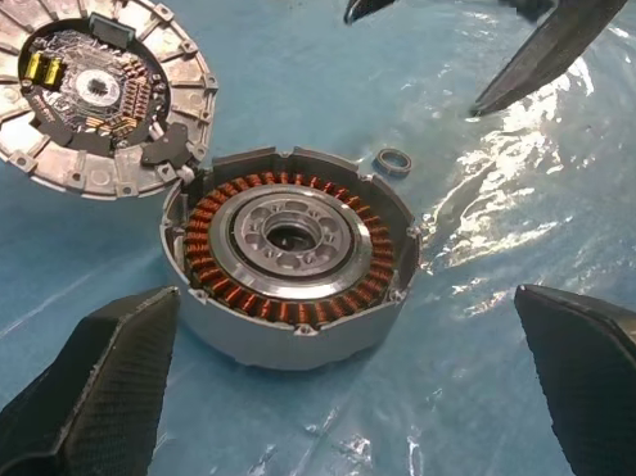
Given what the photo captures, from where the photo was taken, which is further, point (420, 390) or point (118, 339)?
point (420, 390)

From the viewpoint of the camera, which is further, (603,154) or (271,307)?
(603,154)

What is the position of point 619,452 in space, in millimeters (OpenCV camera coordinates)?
(43, 30, 72)

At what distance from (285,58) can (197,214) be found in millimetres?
197

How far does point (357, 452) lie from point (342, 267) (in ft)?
0.20

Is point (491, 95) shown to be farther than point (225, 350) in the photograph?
Yes

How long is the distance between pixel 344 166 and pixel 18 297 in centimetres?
13.3

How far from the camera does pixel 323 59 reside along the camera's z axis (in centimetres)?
35.3

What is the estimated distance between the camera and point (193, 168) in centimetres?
19.1

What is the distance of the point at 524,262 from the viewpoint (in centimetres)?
23.7

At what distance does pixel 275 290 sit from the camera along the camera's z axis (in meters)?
0.16

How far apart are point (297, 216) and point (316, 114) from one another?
12.7 centimetres

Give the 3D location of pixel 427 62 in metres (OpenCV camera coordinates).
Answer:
(0.079, -0.128, 0.376)

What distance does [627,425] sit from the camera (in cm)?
7.0

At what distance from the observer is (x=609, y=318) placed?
2.97 inches

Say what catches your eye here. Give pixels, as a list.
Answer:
- tiny dark ring washer [396,161]

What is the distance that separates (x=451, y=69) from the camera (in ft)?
1.23

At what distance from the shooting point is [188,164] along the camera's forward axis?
191mm
